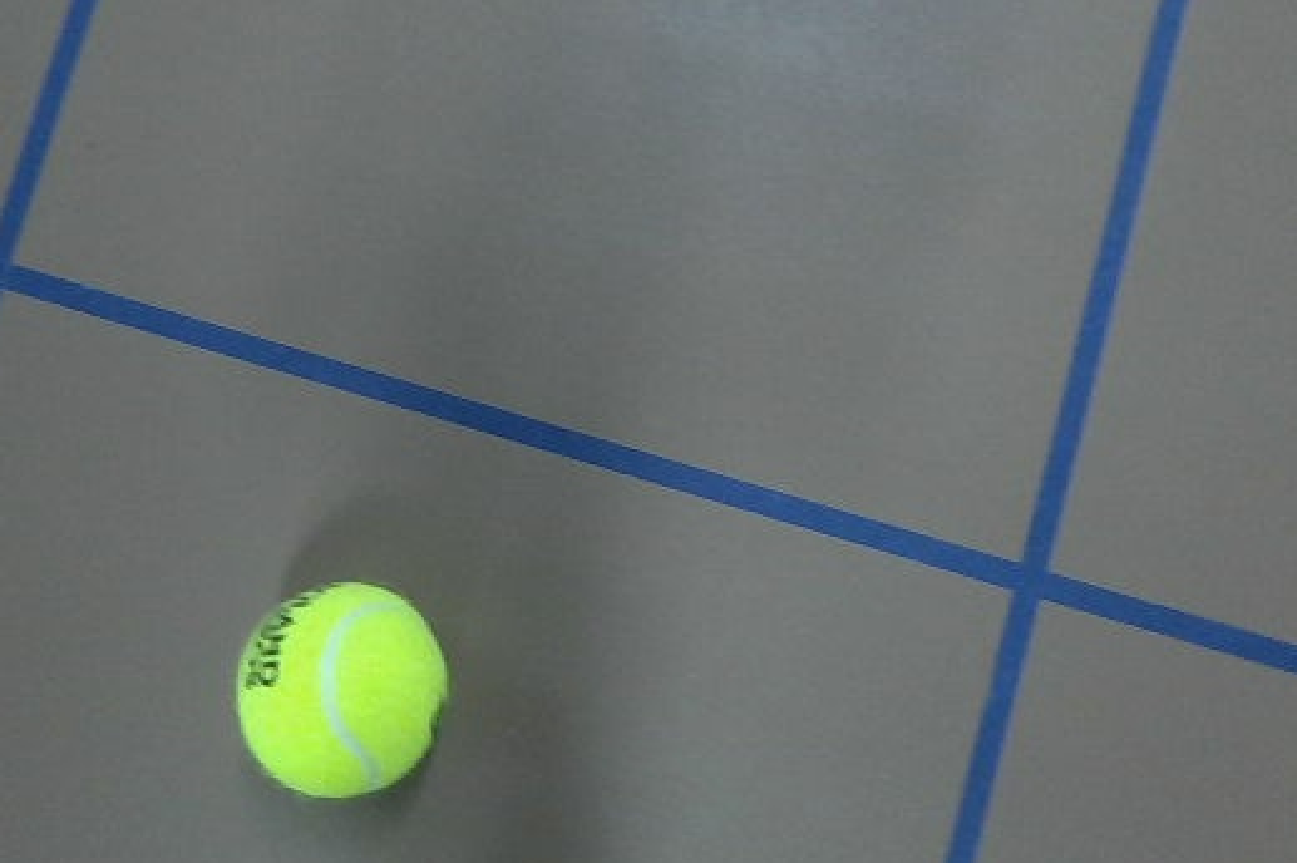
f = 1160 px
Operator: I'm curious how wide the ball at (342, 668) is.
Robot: 2.6 in
